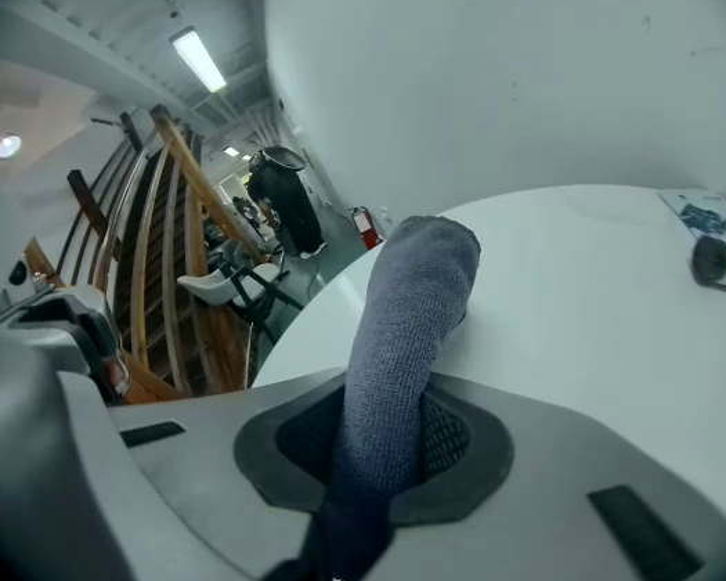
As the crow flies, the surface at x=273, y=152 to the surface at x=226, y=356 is 1.848m.
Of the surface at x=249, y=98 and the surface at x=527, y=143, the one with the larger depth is the surface at x=249, y=98.
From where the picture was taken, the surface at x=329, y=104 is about 0.968m away.
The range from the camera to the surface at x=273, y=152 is 1.742m.
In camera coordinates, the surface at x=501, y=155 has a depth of 0.353m.
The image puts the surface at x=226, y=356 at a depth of 1.243m.
